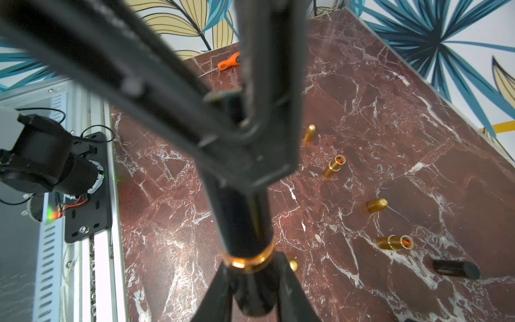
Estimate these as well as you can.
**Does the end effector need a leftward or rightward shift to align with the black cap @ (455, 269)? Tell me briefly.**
The lateral correction needed for the black cap @ (455, 269) is to the right.

